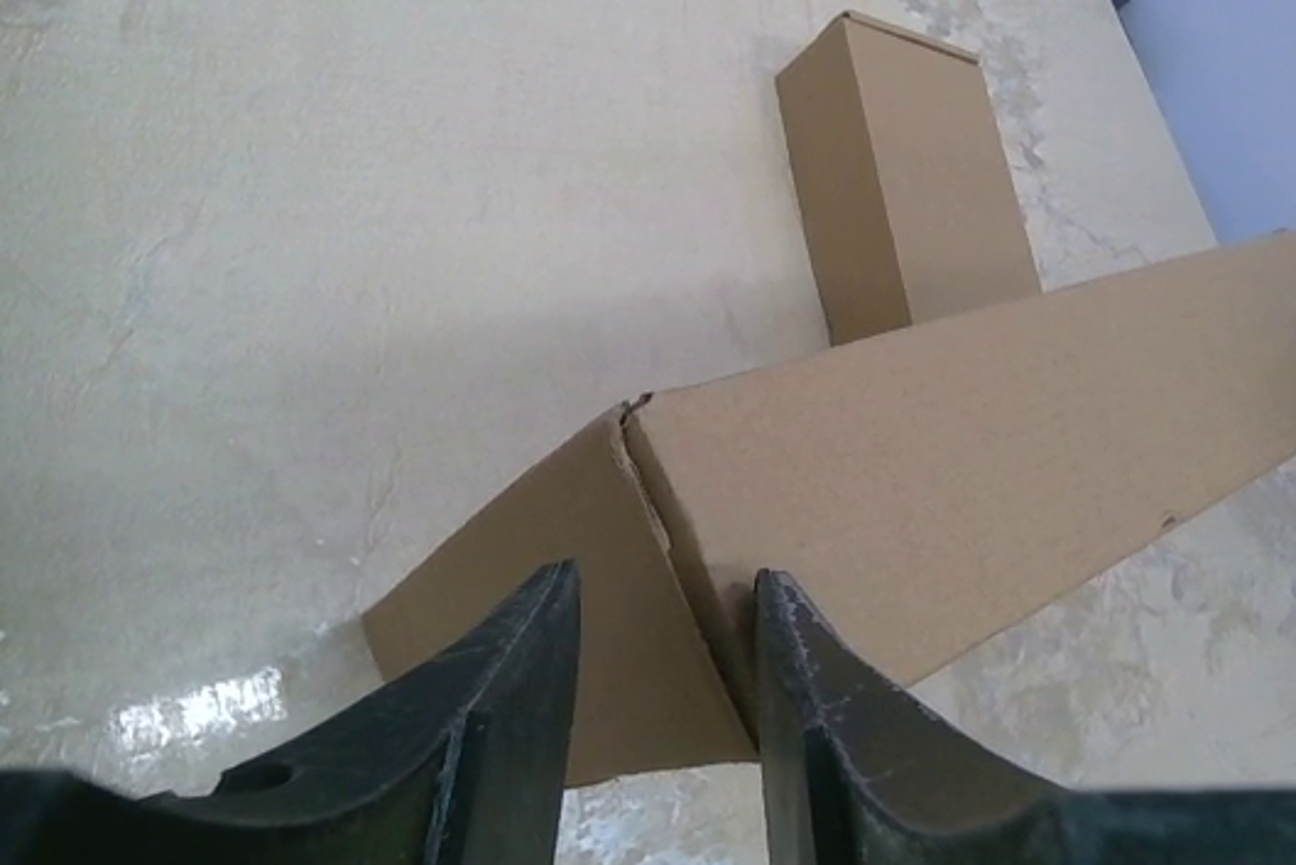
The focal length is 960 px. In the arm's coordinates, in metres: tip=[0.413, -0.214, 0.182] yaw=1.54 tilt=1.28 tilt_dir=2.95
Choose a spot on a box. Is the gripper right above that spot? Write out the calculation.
Box: pixel (910, 211)
Where the gripper would land: (663, 591)
Error right in the picture ≈ 0.180 m
Error up in the picture ≈ 0.218 m
Picture right, in the arm's axes = (cos(yaw), sin(yaw)) = (cos(1.54), sin(1.54)) = (0.031, 1.000)
Picture up, in the arm's axes = (-sin(yaw), cos(yaw)) = (-1.000, 0.031)
Move = error right · picture right + error up · picture up = 0.180 · (0.031, 1.000) + 0.218 · (-1.000, 0.031) = (-0.212, 0.187) m
Goal = tip + move = (0.413, -0.214) + (-0.212, 0.187) = (0.201, -0.027) m
Distance to move = √((-0.212)² + 0.187²) = 0.283 m
Lined up (within 0.02 m)? 0.283 ≥ 0.02, so no
